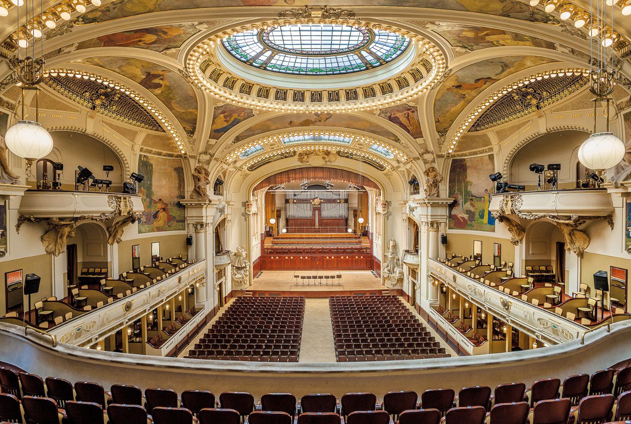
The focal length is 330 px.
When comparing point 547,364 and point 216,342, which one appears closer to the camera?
point 547,364

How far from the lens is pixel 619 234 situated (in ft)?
29.6

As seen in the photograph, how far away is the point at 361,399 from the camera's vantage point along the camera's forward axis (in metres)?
3.94

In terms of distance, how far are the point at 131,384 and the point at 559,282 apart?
15.1 metres

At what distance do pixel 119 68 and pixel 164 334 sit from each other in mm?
10131

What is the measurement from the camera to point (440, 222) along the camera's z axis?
691 inches

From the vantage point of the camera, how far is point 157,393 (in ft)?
13.2

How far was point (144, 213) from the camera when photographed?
51.2ft

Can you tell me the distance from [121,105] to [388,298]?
16803 millimetres

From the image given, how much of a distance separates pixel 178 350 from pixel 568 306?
1399 centimetres

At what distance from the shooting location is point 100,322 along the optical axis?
9.27 metres

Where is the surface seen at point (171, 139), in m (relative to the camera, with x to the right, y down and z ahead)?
(-7.28, -3.65, 16.42)

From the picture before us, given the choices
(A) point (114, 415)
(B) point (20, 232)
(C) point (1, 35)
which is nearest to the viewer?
(A) point (114, 415)

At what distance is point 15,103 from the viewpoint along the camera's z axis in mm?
8945

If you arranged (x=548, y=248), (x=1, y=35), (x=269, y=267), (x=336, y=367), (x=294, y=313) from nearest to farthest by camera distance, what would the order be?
(x=336, y=367)
(x=1, y=35)
(x=548, y=248)
(x=294, y=313)
(x=269, y=267)

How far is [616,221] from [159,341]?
52.0 ft

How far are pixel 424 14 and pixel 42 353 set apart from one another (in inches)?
360

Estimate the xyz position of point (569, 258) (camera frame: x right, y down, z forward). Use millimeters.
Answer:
(9083, 1653, 11664)

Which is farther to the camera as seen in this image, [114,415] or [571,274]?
[571,274]

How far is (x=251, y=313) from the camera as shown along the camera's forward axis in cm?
1686

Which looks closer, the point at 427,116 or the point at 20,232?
the point at 20,232

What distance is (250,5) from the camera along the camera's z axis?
21.4 ft

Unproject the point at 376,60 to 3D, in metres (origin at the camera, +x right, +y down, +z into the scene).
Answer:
(2.41, -5.94, 12.80)
